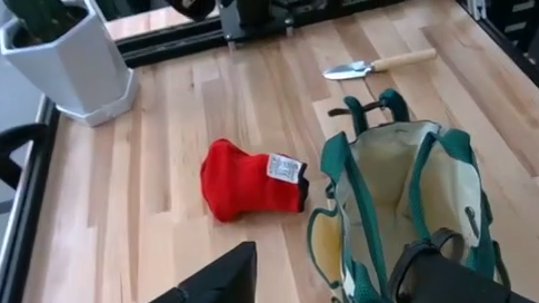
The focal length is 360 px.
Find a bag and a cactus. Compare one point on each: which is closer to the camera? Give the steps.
Bag: at (385, 172), depth ≈ 32.2 cm
Cactus: at (47, 18), depth ≈ 47.4 cm
Depths: 32.2 < 47.4
Closer to the camera: bag
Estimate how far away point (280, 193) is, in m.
0.411
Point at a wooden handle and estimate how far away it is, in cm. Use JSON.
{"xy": [407, 59], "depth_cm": 57.3}
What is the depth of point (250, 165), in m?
0.416
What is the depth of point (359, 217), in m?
0.283
